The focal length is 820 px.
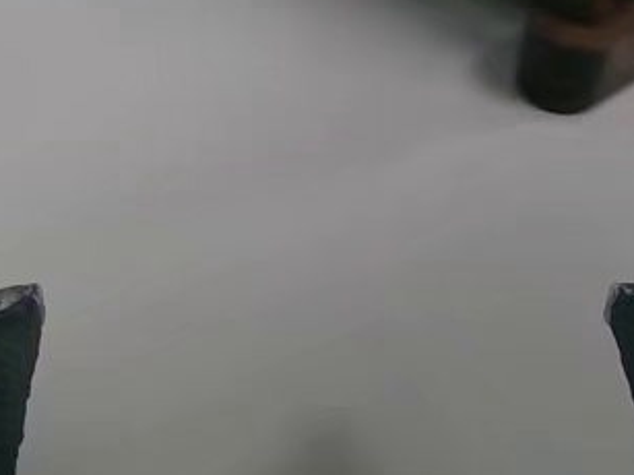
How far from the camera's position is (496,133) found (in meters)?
0.209

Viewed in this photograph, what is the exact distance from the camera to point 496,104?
0.218m

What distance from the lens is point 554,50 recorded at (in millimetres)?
206

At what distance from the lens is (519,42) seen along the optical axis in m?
0.237

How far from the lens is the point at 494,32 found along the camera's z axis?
239mm
